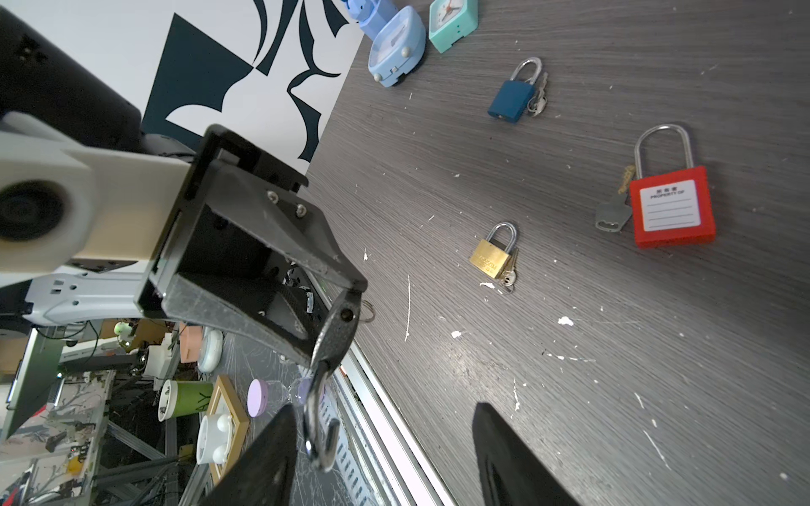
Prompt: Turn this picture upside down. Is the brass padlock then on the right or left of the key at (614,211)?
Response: Right.

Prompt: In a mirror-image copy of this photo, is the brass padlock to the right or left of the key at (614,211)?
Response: Right.

